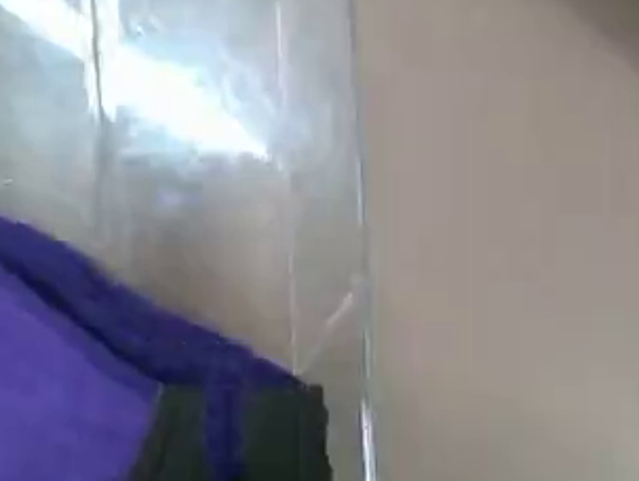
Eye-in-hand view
**Question:** Straight-line distance, the spot at pixel (399, 304) to the spot at pixel (300, 98) in centimetres? Digits only.
**Answer:** 16.3

**Question:** the depth at the spot at pixel (300, 98) in centimetres? Digits only.
**Answer:** 24.4

**Question:** Taking depth into account, what's the distance between the spot at pixel (152, 85) and the spot at pixel (471, 418) in centimetres? Digits only.
**Answer:** 23.6

**Question:** Figure out whether the spot at pixel (152, 85) or the spot at pixel (509, 165) is nearer the camera.
**Answer:** spot at pixel (152, 85)

